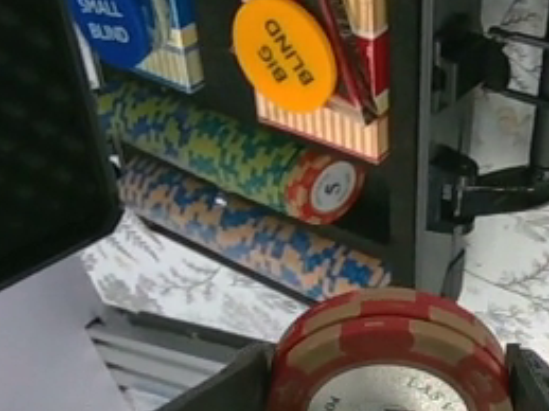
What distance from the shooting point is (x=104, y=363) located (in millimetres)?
835

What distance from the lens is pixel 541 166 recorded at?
341mm

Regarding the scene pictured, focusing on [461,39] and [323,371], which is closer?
[323,371]

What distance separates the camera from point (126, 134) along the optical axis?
0.454m

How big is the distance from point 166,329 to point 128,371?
11.6 cm

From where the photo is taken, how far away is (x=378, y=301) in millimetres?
128

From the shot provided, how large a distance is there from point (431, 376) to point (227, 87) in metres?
0.295

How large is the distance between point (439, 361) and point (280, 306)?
0.457 metres

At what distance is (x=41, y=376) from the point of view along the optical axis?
79.4 cm

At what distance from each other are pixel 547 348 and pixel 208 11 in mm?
242

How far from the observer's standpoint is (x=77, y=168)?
20.10 inches

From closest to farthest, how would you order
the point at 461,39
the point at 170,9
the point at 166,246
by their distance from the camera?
1. the point at 461,39
2. the point at 170,9
3. the point at 166,246

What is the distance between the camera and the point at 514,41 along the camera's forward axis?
0.314 m

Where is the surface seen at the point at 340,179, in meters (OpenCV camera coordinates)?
(0.032, -0.012, 0.396)

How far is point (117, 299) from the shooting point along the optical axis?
0.741 meters

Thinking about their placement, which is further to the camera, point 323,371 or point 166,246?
point 166,246

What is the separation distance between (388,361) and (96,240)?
1.376ft

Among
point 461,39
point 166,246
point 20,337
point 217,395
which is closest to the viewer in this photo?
point 217,395

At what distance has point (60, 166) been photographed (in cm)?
50.4

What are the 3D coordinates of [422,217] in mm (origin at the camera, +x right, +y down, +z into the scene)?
(66, 5, 363)

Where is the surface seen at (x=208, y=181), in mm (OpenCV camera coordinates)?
(-32, -12, 433)

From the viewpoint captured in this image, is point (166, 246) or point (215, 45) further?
point (166, 246)
